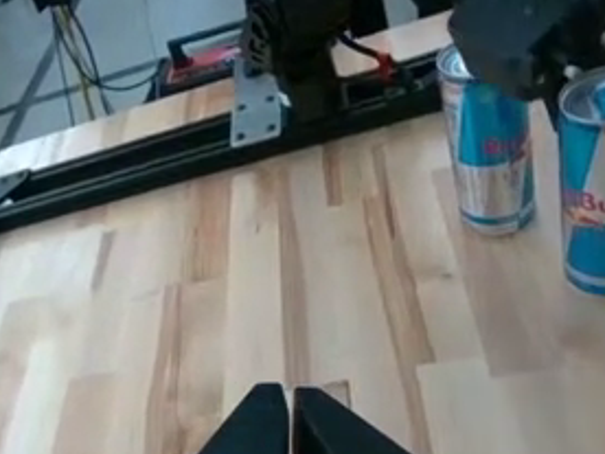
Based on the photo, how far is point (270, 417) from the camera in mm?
90

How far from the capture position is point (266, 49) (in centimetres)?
64.3

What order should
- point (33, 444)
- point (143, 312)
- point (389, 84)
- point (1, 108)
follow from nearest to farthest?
point (33, 444) < point (143, 312) < point (389, 84) < point (1, 108)

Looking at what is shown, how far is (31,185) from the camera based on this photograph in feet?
2.474

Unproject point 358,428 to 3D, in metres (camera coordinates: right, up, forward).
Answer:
(0.007, -0.025, 0.088)

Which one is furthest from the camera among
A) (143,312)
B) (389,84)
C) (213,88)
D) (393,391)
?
(213,88)

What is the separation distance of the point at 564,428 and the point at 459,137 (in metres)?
0.195

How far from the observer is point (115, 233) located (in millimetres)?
669

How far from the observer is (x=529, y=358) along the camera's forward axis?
447mm

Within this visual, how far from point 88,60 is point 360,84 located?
28.73 inches

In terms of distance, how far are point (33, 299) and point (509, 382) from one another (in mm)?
418

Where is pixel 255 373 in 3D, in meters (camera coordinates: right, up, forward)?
(-0.034, -0.103, 0.493)

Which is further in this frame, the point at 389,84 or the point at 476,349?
the point at 389,84

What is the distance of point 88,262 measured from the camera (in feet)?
2.119

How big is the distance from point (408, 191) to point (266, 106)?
19.5 centimetres

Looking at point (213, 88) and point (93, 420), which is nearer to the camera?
point (93, 420)

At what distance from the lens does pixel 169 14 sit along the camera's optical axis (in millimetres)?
3203

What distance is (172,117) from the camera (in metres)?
0.795

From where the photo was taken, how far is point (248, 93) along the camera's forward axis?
0.749 m

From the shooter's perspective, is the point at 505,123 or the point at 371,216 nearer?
the point at 505,123

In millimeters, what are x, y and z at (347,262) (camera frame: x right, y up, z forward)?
(33, -28, 555)

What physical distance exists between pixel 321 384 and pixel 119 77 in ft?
8.357

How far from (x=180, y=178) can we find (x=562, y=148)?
0.385 meters
